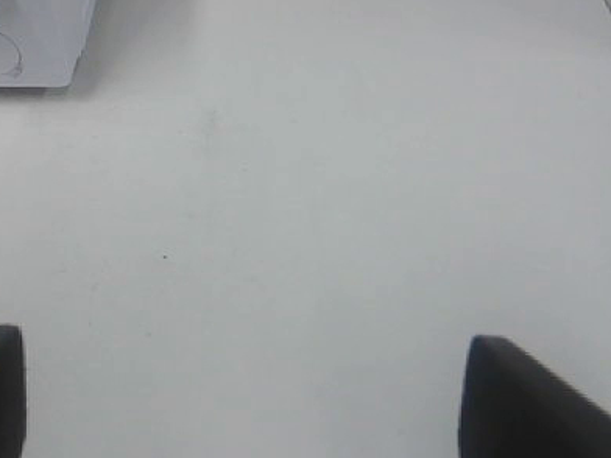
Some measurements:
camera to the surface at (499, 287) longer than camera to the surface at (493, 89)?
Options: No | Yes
No
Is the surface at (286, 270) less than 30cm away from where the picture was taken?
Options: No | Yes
No
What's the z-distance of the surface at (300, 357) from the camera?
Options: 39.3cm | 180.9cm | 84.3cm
39.3cm
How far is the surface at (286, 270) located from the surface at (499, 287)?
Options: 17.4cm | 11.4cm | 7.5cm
11.4cm
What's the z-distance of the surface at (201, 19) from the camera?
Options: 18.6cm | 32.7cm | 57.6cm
57.6cm
